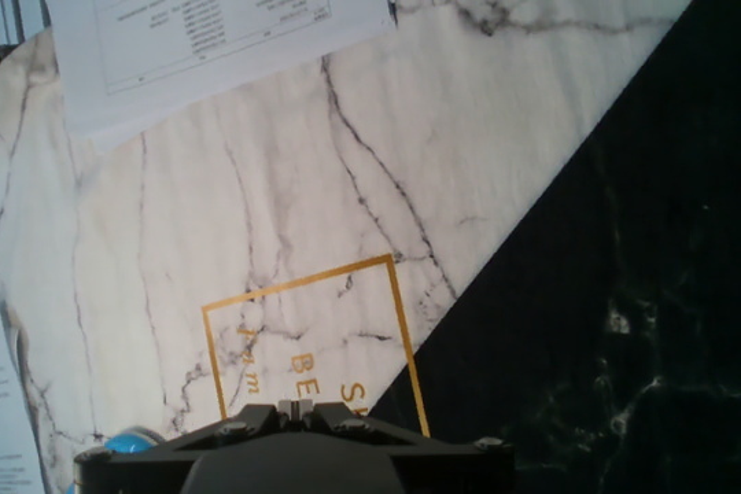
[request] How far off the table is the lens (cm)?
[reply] 38.0cm.
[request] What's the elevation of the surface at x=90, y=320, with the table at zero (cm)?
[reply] 0.0cm.
